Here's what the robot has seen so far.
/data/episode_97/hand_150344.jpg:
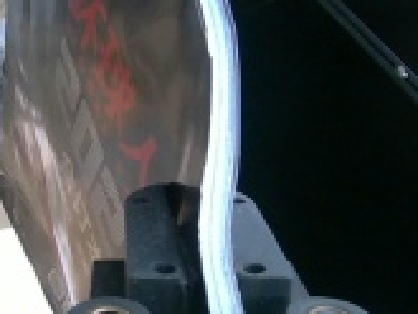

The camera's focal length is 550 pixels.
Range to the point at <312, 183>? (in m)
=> Depth: 1.47 m.
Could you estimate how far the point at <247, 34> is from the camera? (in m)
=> Estimated at 1.68 m.
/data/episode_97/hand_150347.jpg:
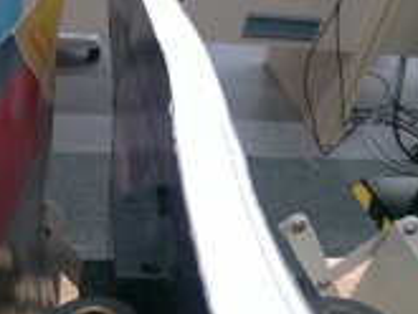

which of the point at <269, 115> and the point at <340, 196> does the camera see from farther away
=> The point at <269, 115>, by depth.
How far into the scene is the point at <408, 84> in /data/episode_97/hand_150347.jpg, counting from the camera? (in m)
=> Its depth is about 2.01 m.
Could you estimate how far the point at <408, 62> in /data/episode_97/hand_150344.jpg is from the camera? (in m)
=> 1.37 m or so.
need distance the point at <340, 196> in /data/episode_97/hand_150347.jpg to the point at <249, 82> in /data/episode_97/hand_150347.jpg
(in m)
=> They're about 0.64 m apart.
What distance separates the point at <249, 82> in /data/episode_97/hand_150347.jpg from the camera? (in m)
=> 2.16 m from the camera.
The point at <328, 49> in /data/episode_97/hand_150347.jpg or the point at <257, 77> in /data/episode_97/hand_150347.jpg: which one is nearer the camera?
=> That's the point at <328, 49> in /data/episode_97/hand_150347.jpg.
